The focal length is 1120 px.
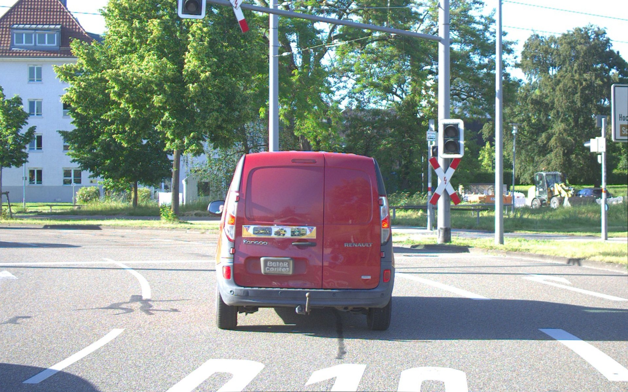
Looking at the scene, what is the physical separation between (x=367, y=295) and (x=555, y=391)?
251 cm

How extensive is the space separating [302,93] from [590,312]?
3164cm

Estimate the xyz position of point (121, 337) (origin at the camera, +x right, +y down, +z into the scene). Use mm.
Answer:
(-1785, 1357, 10490)

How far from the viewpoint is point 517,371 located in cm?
902

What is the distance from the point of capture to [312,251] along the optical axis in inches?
405

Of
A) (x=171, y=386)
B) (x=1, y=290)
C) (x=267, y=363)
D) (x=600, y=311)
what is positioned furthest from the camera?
(x=1, y=290)

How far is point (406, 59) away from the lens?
5724 cm

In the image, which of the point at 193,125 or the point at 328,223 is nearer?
the point at 328,223

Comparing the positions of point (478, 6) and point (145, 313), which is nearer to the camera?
point (145, 313)

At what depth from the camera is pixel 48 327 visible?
36.5 feet

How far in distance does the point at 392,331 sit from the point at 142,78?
30390 millimetres

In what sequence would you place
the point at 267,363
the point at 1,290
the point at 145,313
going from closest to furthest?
the point at 267,363, the point at 145,313, the point at 1,290

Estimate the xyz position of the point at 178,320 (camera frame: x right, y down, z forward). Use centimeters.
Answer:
(-141, 135, 1188)

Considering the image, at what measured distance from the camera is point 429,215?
4335cm

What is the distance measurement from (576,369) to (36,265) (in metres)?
12.5

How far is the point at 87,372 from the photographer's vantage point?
859cm

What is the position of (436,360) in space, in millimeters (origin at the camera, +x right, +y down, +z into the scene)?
(1063, 1430, 9584)

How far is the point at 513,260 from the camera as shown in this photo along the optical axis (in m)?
22.6

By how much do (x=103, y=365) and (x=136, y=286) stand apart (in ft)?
22.0

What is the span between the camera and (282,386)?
8311mm

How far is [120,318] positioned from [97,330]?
1.09 metres

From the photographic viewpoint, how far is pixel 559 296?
15.4 m

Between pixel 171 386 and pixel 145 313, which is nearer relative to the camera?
pixel 171 386
